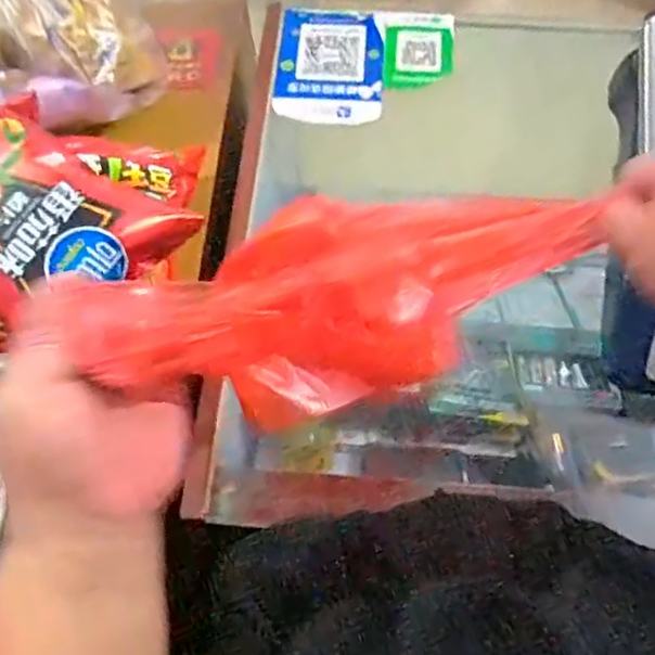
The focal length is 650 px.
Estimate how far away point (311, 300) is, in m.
0.293
